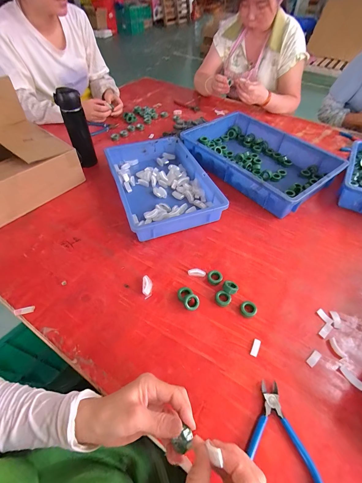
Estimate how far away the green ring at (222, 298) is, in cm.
47.1
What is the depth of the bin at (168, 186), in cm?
67.0
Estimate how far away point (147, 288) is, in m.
0.482
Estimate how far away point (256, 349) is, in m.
0.417
